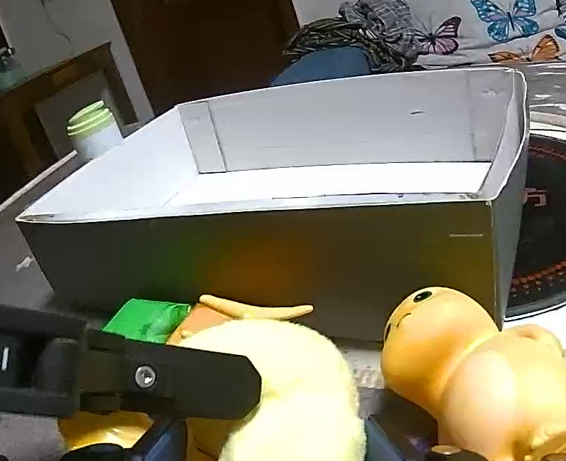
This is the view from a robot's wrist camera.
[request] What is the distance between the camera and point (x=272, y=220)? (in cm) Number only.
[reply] 21.5
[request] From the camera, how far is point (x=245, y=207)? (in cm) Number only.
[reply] 22.0
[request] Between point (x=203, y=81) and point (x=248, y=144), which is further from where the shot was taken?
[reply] point (x=203, y=81)
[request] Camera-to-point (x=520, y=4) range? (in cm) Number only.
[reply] 142.2
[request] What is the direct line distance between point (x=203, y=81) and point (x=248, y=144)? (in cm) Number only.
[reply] 235.1
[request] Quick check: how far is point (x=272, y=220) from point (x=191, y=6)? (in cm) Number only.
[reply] 253.9
